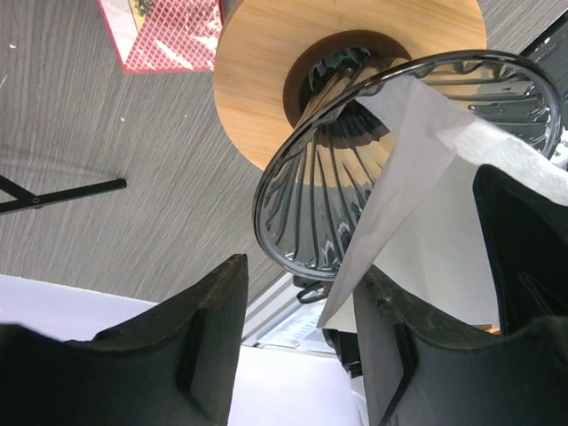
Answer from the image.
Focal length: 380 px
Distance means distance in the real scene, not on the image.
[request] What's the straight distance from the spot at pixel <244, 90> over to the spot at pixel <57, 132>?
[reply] 19.9 centimetres
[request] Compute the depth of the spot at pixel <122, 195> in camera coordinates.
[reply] 35.0 centimetres
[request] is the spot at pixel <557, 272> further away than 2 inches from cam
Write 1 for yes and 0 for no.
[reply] 1
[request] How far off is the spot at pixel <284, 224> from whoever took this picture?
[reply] 14.1 centimetres
